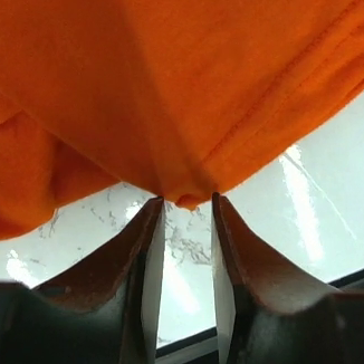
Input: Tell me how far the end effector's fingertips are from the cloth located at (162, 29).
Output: 6.1 centimetres
